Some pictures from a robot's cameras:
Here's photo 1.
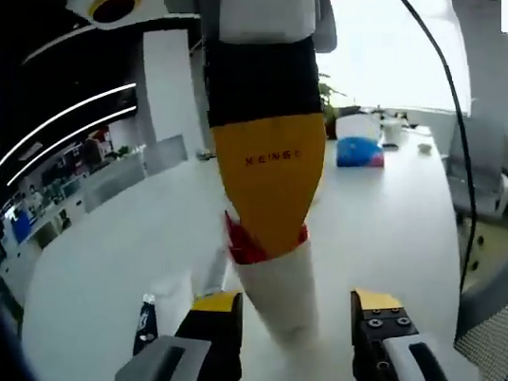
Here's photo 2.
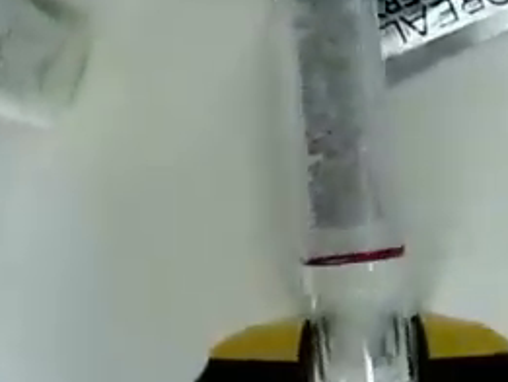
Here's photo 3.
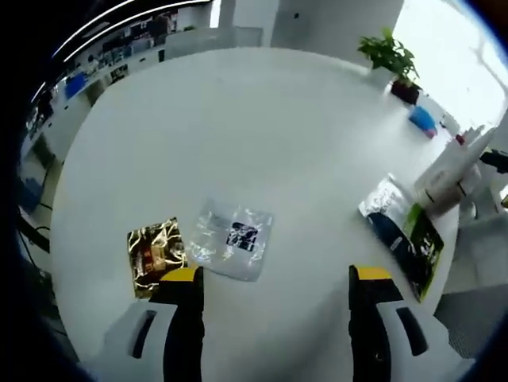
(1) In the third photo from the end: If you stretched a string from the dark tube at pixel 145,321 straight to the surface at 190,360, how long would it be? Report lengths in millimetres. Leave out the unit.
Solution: 200
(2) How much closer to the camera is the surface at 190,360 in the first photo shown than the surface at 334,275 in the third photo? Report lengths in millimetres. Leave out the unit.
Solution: 83
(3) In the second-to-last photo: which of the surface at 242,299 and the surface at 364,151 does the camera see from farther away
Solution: surface at 242,299
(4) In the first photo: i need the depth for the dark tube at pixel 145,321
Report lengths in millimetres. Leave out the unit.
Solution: 177
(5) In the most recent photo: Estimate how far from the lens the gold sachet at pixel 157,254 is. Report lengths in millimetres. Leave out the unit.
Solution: 115
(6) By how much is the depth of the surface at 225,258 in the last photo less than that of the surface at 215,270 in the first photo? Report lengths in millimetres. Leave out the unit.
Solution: 80
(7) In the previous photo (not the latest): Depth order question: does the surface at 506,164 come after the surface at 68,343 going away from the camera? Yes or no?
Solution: No
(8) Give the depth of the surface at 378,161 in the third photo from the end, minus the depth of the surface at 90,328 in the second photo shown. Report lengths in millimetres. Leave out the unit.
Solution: 288
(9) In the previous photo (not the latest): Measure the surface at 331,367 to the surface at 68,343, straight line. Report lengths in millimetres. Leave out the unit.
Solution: 110
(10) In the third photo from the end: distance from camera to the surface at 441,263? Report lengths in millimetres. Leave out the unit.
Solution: 145
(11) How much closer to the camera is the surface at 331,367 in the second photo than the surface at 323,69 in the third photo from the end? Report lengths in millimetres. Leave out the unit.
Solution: 1683
